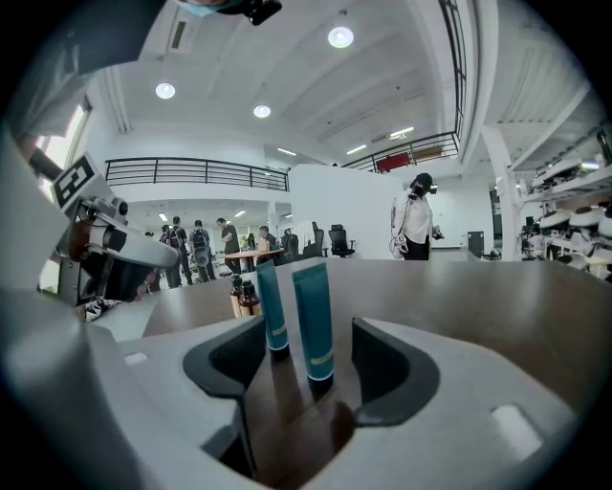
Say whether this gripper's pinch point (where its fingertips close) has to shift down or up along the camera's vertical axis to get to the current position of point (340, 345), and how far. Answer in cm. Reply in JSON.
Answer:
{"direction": "down", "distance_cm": 7.1}

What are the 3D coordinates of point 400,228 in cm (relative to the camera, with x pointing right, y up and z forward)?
(101.9, 20.1, 142.6)

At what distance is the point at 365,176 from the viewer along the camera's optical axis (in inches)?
131.00

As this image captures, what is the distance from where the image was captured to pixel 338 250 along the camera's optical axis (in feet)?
12.56

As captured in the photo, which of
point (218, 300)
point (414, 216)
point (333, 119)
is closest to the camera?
point (218, 300)

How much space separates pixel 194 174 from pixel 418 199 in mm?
5207

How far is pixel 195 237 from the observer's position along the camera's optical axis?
2829 mm

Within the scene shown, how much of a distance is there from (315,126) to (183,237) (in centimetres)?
673.3

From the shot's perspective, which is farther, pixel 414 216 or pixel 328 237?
pixel 328 237

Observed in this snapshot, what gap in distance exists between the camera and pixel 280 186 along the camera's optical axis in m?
5.32

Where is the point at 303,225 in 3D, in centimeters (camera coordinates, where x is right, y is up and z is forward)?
(-6.4, 34.8, 236.0)

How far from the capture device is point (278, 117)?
4690 mm

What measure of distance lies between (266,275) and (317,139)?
8439 millimetres

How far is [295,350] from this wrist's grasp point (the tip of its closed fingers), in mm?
92

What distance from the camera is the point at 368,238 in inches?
138.35

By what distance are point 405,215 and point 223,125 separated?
6.19m

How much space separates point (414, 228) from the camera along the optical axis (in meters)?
1.35

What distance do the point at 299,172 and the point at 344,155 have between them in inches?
185.50

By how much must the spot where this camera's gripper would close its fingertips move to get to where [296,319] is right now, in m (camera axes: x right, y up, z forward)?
(-0.011, -0.073, 0.129)

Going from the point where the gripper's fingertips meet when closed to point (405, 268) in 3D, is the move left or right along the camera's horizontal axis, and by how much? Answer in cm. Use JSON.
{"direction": "right", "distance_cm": 34.2}

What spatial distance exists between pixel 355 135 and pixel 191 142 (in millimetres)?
7099

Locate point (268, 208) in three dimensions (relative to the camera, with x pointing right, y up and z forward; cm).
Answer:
(-136.7, 133.5, 484.2)

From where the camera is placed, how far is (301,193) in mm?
4784

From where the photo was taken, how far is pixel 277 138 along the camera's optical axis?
5275 millimetres

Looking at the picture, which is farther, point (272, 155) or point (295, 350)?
point (272, 155)

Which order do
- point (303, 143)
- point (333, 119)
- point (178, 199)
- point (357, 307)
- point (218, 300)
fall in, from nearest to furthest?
point (357, 307) → point (218, 300) → point (178, 199) → point (333, 119) → point (303, 143)

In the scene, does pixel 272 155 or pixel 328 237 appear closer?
pixel 328 237
